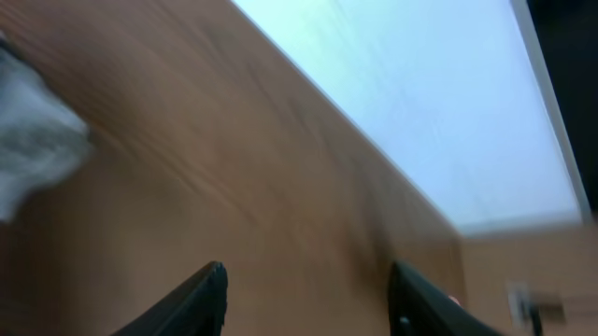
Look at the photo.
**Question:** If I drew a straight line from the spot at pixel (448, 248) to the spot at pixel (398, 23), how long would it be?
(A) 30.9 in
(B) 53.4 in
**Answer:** A

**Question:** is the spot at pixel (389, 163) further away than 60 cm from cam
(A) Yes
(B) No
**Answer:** A

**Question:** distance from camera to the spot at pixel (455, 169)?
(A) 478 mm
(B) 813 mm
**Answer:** B

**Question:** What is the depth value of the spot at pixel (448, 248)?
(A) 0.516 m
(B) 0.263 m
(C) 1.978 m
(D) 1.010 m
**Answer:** D

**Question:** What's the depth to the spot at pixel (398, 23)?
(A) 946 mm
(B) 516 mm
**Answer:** B

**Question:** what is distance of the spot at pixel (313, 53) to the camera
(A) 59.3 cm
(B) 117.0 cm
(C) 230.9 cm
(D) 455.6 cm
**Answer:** A

